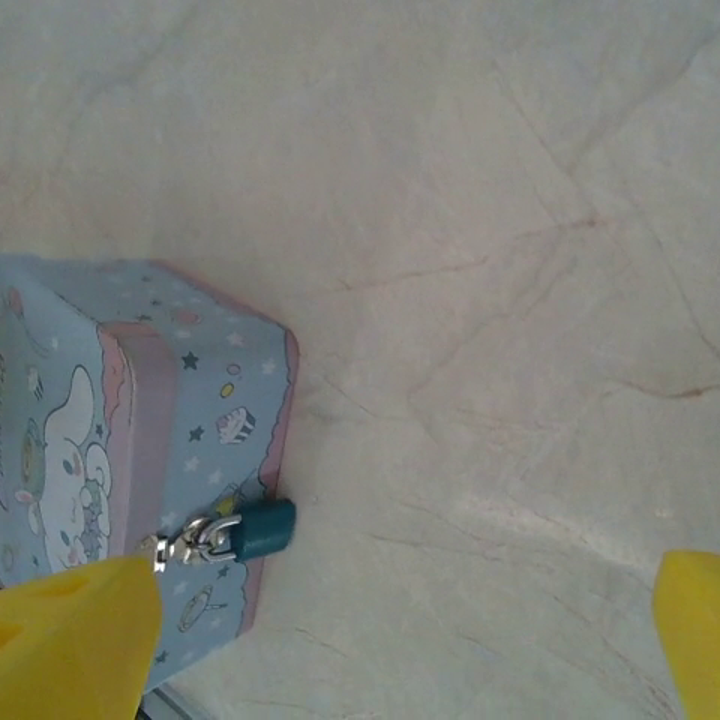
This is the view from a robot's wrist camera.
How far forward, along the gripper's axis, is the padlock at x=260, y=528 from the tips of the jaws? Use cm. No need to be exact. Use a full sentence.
The approach depth from the fingertips to the padlock at x=260, y=528 is about 12 centimeters.

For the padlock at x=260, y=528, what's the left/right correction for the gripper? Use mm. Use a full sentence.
Centering the tool tip on the padlock at x=260, y=528 calls for a sideways translation of 59 millimeters to the left.

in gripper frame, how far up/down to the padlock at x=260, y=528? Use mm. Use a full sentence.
The gripper's vertical error to the padlock at x=260, y=528, expressed in its own frame, is 101 millimeters down.

